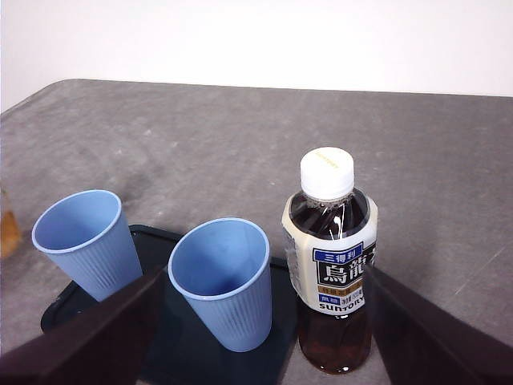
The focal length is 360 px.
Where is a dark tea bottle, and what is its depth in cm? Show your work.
Pixel: (330, 265)
Endpoints: (287, 260), (373, 260)
Span in pixels = 373 - 287 = 86 px
Physical span ≈ 5.6 cm
Distance from the camera = focal length * physical span / span in pixels = 360 * 5.6 / 86 = 23.4 cm
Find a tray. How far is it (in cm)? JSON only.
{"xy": [183, 335], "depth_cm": 35.7}
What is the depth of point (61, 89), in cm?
89.2
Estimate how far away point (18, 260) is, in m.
0.469
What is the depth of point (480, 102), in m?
0.598
